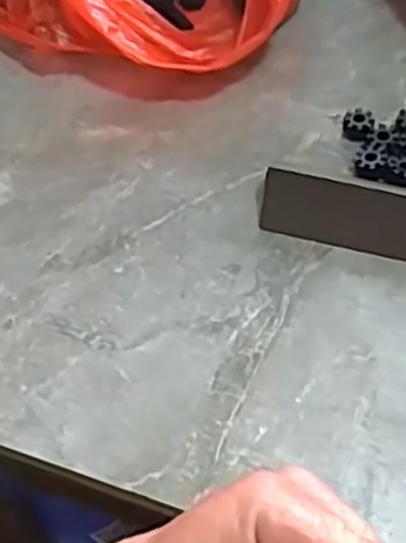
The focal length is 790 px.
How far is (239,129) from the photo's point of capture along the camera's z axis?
504 millimetres

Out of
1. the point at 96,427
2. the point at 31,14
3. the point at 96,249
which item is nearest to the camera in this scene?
the point at 96,427

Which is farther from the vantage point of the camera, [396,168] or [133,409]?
[396,168]

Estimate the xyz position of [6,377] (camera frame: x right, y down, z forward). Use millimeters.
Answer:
(-103, 55, 419)

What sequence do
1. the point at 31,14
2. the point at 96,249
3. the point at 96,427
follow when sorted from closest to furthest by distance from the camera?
the point at 96,427, the point at 96,249, the point at 31,14

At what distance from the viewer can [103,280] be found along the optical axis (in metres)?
0.450

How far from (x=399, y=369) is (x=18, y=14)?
0.336 meters

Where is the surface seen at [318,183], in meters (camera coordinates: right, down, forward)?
(0.067, -0.051, 0.458)

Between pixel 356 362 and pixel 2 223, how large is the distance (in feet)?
0.727

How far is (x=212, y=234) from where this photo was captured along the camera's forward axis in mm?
460

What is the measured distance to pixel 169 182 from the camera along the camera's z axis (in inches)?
18.98

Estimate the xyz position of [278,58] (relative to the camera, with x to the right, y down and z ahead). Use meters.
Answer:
(0.052, -0.147, 0.536)

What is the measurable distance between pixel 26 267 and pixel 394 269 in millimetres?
208

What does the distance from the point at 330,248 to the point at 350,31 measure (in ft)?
0.618

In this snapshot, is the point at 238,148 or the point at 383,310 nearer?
the point at 383,310

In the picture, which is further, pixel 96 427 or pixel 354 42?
pixel 354 42

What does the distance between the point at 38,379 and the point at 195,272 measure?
0.103 metres

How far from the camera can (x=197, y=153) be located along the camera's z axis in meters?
0.496

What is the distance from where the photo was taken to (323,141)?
0.492m

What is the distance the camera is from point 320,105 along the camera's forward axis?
1.666 feet

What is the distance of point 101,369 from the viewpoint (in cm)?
41.7

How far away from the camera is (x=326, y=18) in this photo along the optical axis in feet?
1.836

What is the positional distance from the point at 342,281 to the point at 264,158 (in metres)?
0.100
